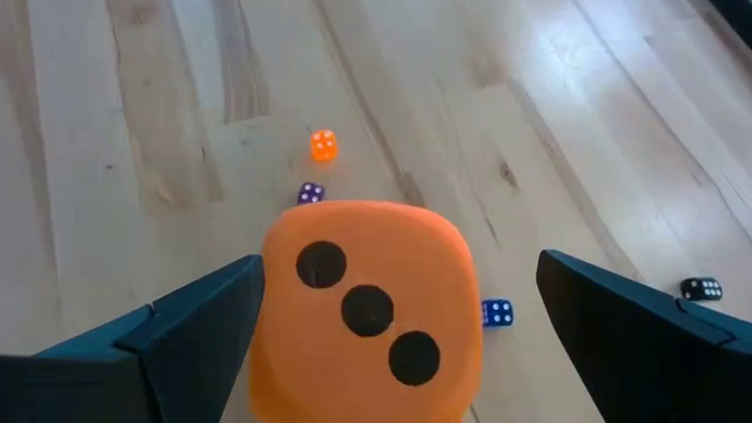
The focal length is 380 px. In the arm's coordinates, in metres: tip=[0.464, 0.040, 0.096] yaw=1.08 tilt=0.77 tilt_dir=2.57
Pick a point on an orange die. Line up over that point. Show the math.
Orange die: pixel (375, 308)
Spot straight below the gripper: (399, 290)
Error right in the image ≈ -0.009 m
Error up in the image ≈ -0.007 m
Image right, in the arm's axes = (cos(yaw), sin(yaw)) = (cos(1.08), sin(1.08)) = (0.471, 0.882)
Image up, in the arm's axes = (-sin(yaw), cos(yaw)) = (-0.882, 0.471)
Move = error right * image right + error up * image up = -0.009 * (0.471, 0.882) + (-0.007) * (-0.882, 0.471) = (0.002, -0.011) m
New position = tip + move = (0.464, 0.040) + (0.002, -0.011) = (0.466, 0.029) m
Length of the move = sqrt(0.002^2 + (-0.011)^2) = 0.011 m
Lined up before moving (within 0.02 m)? 0.011 < 0.02, so yes
